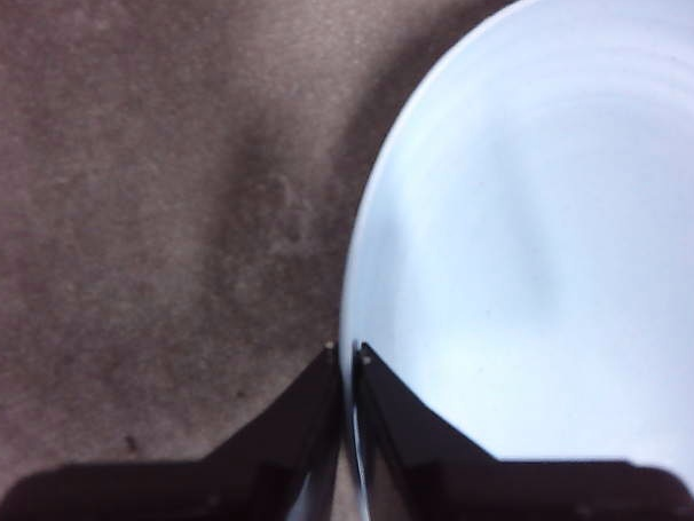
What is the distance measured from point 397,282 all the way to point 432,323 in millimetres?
16

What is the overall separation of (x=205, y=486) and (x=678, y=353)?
0.532ft

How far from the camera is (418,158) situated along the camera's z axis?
0.14 meters

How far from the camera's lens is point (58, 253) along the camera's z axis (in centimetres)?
13.2

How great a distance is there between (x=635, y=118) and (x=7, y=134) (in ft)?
0.58

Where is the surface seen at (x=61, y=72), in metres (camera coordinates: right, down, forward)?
(-0.073, -0.048, 0.133)

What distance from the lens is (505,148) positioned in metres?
0.15

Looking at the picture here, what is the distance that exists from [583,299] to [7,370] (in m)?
0.16

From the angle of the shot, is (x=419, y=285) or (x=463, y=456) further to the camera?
(x=419, y=285)

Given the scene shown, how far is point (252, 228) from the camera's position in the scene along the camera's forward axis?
0.14 meters

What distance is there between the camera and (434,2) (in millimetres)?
153

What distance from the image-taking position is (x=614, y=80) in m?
0.16

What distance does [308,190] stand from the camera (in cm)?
14.4

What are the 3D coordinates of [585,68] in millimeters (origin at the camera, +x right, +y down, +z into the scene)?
(70, -56, 152)

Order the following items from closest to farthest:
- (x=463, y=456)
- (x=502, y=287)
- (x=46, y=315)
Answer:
(x=463, y=456), (x=46, y=315), (x=502, y=287)

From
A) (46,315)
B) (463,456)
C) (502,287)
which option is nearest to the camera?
(463,456)

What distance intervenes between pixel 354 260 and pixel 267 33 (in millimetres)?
68

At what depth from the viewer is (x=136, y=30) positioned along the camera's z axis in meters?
0.14

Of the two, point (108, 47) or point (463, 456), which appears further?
point (108, 47)

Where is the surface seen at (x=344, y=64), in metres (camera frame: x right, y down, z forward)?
(-0.001, -0.056, 0.147)

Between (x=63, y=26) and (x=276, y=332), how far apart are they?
96mm

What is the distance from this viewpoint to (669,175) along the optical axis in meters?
0.16

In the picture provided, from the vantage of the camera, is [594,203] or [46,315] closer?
[46,315]
